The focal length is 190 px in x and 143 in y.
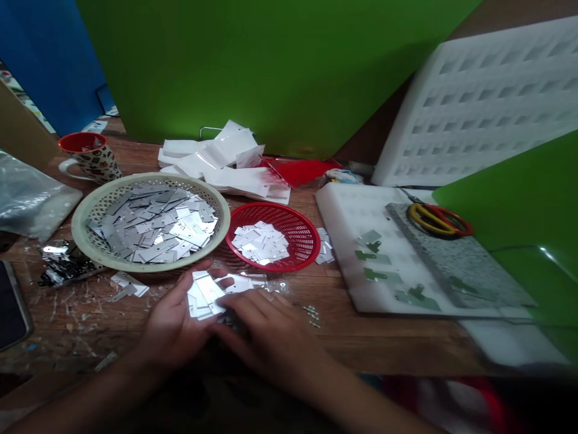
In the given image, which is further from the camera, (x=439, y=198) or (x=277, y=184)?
(x=439, y=198)

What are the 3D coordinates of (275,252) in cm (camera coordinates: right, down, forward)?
(-2.6, 8.9, 37.7)

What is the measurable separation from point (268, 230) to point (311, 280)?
0.468 feet

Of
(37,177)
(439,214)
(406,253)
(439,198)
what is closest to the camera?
(37,177)

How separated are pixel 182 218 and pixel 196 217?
24 mm

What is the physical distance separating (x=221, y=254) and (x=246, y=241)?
0.059m

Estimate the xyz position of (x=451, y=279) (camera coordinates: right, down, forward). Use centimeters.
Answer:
(23.9, 13.0, 41.1)

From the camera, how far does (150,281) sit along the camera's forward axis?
259 mm

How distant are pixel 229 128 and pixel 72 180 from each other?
407mm

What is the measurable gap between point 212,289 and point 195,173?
1.044 ft

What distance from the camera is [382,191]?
55.6 cm

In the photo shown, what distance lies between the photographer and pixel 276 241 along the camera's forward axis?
39.5cm

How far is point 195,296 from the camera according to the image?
0.229 m

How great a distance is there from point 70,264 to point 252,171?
1.397 ft

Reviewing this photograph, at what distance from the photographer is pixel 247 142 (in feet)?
1.544

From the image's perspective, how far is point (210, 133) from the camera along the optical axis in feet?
1.524

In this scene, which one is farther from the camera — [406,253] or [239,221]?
[406,253]

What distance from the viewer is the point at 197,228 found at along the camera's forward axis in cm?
28.7

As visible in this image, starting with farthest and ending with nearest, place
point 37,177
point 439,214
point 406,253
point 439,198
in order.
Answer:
point 439,198
point 439,214
point 406,253
point 37,177

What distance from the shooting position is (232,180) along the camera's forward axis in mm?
407

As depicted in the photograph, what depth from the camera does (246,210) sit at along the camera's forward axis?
36.9 cm

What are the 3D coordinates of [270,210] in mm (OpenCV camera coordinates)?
(-37, -17, 393)

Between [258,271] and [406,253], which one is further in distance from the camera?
[406,253]
